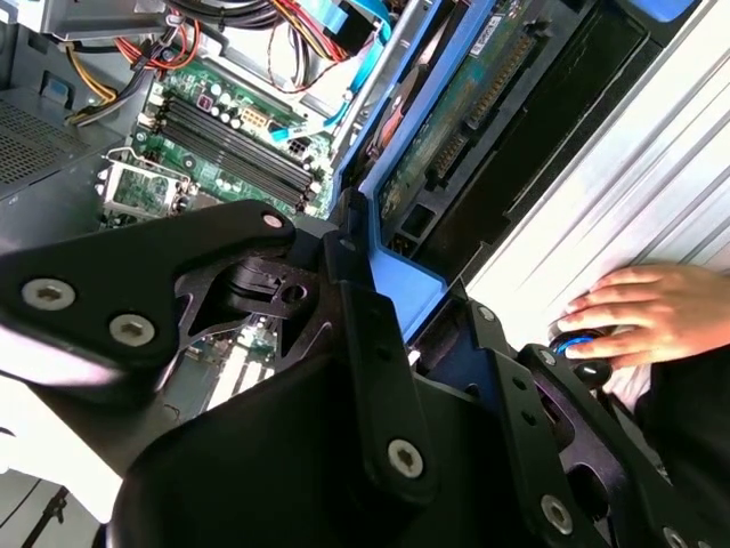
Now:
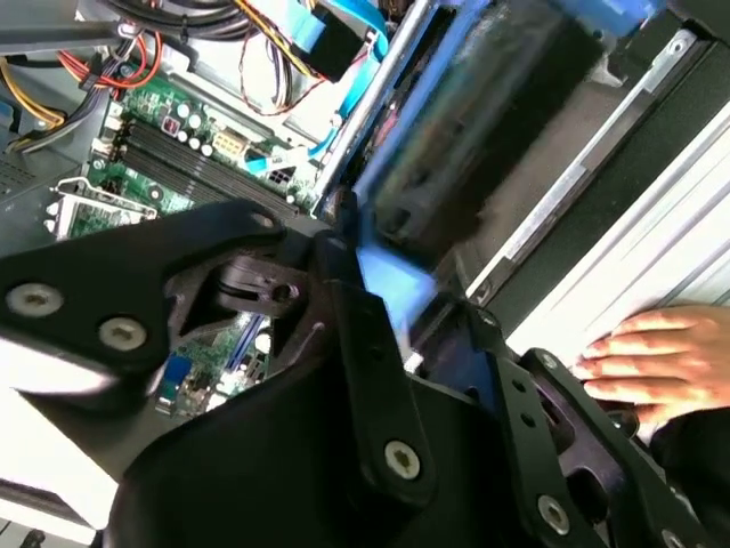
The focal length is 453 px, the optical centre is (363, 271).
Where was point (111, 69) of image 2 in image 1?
[156, 53]
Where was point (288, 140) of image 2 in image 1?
[304, 116]
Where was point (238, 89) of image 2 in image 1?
[265, 70]
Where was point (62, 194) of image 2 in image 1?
[111, 162]
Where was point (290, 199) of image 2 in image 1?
[306, 167]
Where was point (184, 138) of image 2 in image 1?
[216, 113]
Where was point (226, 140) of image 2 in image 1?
[252, 115]
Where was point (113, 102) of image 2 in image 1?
[155, 82]
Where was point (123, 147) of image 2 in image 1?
[163, 121]
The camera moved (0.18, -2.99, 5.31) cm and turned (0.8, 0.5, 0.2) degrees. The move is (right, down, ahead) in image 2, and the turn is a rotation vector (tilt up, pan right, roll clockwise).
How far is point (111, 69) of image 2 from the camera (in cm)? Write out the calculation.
Match in image 1: (156, 53)
Lens distortion: small
With the camera's turn undone = (156, 53) rotated by (-0.8, -0.5, -0.2) degrees = (152, 61)
Shift in x = 152 - 111 = 41 px
Pixels from centre = 152 - 363 = -211 px
Depth = (focal length × move right - pixels from centre × move ahead) / shift = (453 × 0.18 - (-211) × 5.31) / 41 = (81.54 - (-1120.41)) / 41 = 1201.95 / 41 = 29.3 cm
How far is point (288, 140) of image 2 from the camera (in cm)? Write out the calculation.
Match in image 1: (304, 116)
Lens distortion: small
With the camera's turn undone = (304, 116) rotated by (-0.8, -0.5, -0.2) degrees = (300, 123)
Shift in y = 123 - 140 = -17 px
Pixels from centre = 123 - 271 = -148 px
Depth = (focal length × move down - pixels from centre × move ahead) / shift = (453 × (-2.99) - (-148) × 5.31) / (-17) = (-1354.47 - (-785.88)) / (-17) = -568.59 / (-17) = 33.4 cm
